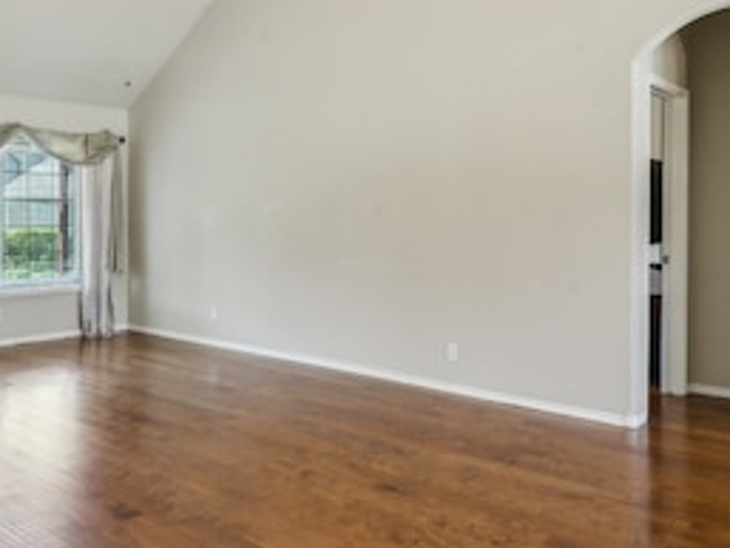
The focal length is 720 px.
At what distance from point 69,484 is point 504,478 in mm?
2032

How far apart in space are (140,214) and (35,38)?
7.02 feet

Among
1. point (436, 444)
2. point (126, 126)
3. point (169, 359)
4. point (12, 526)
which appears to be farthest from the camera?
point (126, 126)

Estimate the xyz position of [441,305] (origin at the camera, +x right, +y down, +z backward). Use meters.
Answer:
(0.47, 0.19, -5.18)

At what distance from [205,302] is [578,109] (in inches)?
147

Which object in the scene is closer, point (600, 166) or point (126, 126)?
point (600, 166)

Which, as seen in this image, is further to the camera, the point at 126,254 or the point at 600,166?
the point at 126,254

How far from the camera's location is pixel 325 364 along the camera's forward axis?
586 centimetres

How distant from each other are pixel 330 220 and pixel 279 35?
1.65 meters

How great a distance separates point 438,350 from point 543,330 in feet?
2.50

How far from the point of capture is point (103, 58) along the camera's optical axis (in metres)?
6.34

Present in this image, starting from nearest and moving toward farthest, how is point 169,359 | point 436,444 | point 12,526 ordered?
point 12,526 < point 436,444 < point 169,359

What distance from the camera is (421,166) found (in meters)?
5.17

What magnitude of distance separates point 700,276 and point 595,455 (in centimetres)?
205

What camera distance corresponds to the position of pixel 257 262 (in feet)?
20.6

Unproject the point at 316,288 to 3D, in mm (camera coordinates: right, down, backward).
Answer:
(-442, 94, -5858)

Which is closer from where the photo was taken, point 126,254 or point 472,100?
point 472,100

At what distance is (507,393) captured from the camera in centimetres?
493

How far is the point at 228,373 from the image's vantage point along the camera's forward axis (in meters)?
5.58

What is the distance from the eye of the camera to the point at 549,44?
458 cm

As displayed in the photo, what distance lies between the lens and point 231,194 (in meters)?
6.42

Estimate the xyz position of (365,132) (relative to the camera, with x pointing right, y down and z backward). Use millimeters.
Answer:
(-48, -1087, -5457)

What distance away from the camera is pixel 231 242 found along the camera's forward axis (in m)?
6.45
